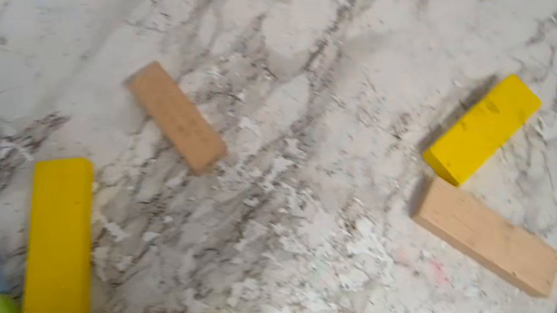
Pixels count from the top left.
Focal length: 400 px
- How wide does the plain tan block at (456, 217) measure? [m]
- Probably around 0.031 m.
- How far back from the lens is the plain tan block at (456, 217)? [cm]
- Maybe 25.6 cm.
